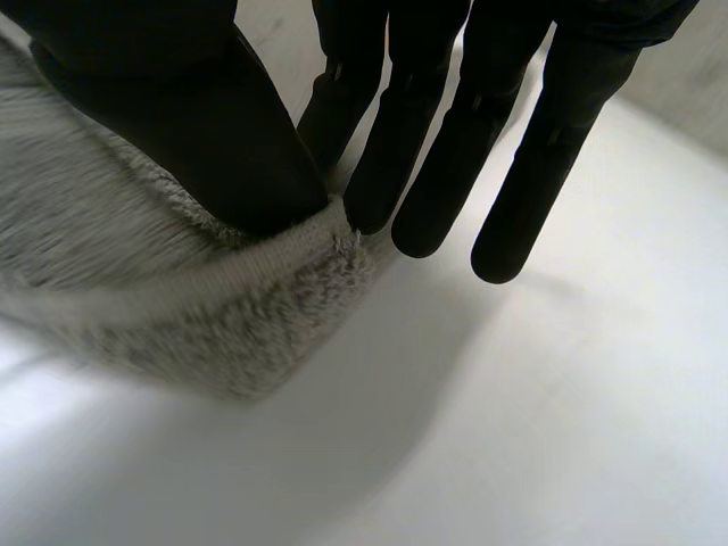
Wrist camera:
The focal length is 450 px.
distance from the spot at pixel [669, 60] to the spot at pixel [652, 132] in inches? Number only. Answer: 4.8
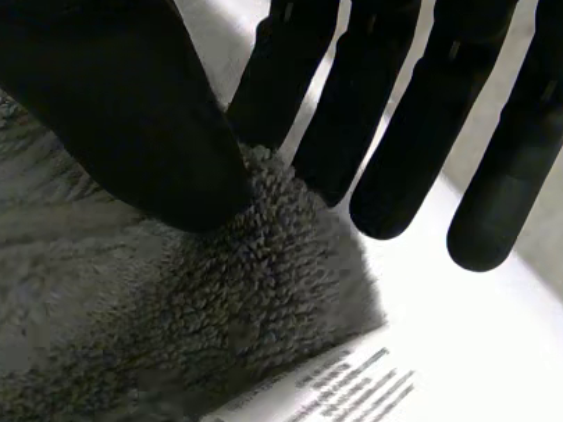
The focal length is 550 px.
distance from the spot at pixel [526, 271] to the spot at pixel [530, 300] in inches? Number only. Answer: 3.8
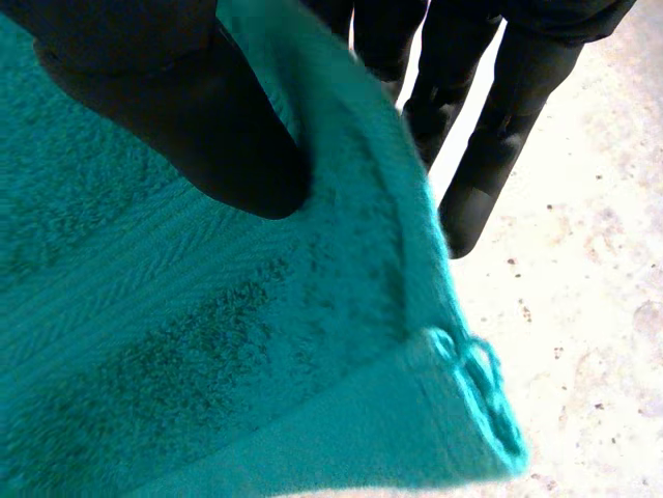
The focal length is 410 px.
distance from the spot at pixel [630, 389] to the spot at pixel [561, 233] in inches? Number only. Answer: 10.1
